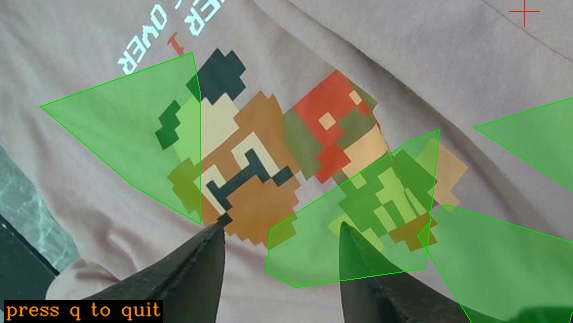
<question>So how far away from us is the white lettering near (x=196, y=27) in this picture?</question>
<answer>24.8 cm.</answer>
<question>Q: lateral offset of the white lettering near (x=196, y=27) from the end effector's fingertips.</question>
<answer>Left by 5.3 cm.</answer>
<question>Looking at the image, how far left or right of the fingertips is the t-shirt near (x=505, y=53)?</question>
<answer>Right by 9.5 cm.</answer>
